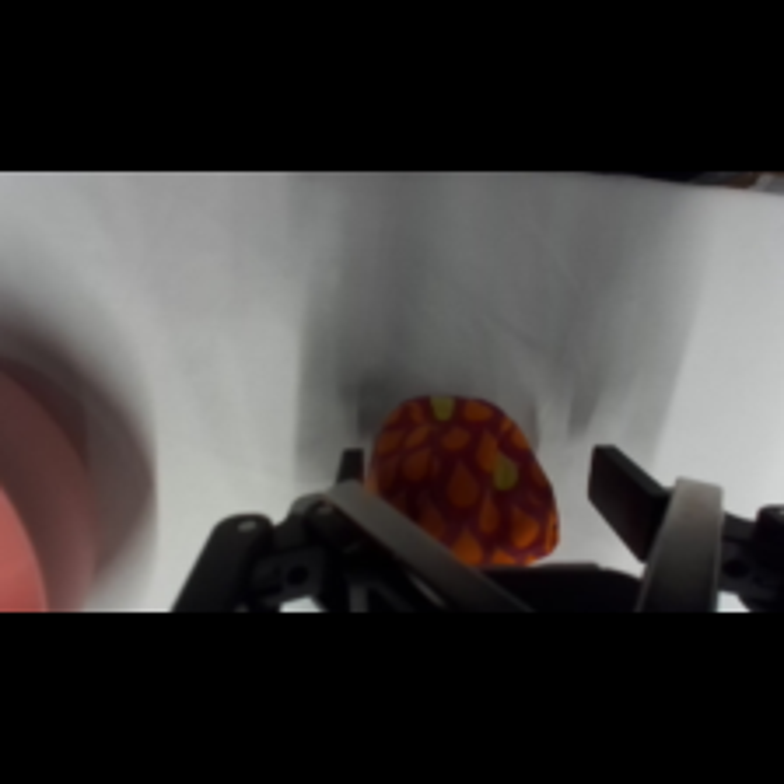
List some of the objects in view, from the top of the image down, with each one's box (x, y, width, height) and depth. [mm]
- pink bowl: [0, 371, 98, 241], 128 mm
- orange patterned bean bag: [368, 399, 192, 168], 134 mm
- pink bowl: [0, 490, 49, 122], 179 mm

